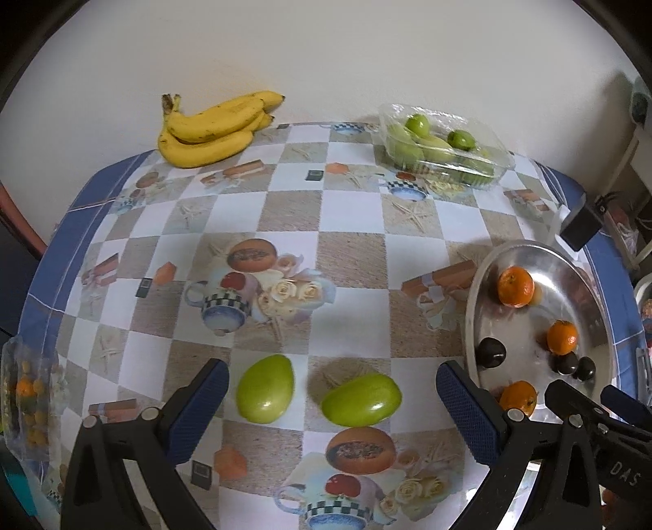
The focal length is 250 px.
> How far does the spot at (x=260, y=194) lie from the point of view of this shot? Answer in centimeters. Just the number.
27.7
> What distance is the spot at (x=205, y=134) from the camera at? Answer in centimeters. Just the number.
28.2
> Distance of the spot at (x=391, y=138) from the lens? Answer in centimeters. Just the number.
26.5
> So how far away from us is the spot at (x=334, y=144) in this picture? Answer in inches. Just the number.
12.9
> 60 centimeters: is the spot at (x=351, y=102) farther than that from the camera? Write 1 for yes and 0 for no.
0
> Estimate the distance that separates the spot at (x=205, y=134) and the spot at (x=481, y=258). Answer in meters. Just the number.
0.397
